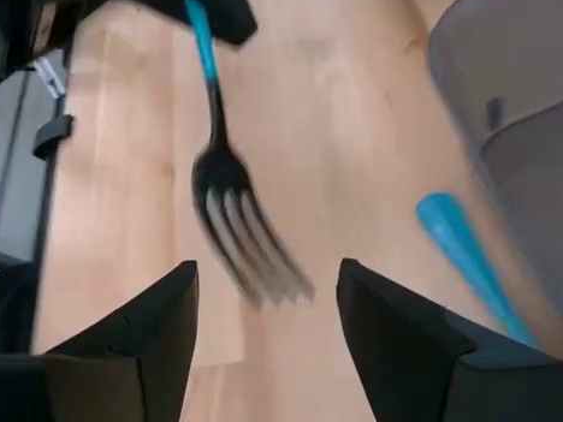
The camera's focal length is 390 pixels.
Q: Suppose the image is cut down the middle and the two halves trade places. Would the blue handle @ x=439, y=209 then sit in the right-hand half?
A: No
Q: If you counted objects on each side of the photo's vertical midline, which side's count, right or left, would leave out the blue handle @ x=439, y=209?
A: Left
